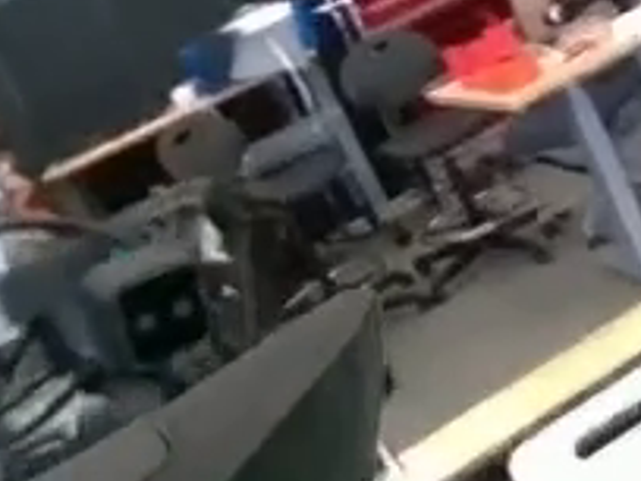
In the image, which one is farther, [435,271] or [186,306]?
[435,271]

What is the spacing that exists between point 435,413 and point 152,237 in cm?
224.8

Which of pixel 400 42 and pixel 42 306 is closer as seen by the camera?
pixel 42 306

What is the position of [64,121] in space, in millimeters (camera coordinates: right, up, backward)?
(-967, 472, -4173)

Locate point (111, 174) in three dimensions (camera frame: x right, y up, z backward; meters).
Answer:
(-0.745, 0.251, -3.948)

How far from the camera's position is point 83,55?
13.684 ft

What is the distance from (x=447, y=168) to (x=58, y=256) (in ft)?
10.42

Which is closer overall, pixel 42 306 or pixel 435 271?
pixel 42 306

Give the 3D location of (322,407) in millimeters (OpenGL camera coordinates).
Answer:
(1, -13, -84)

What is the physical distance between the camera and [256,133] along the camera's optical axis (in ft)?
13.34

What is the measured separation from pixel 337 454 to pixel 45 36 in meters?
4.29

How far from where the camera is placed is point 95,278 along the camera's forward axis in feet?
1.61

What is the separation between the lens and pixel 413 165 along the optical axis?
11.901ft

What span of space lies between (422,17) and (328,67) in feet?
1.35

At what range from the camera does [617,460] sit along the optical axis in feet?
1.89

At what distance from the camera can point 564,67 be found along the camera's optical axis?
232.2cm

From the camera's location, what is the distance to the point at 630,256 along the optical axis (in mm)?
2733

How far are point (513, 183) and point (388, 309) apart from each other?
0.65m

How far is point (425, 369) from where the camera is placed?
295.6 cm

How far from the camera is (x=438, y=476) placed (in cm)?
74.7
